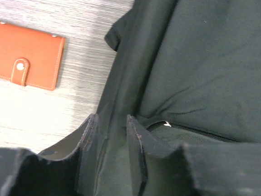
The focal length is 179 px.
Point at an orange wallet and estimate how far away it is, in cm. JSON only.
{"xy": [24, 54], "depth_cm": 25.3}
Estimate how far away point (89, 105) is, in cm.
28.3
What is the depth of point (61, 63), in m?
0.27
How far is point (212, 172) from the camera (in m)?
0.03
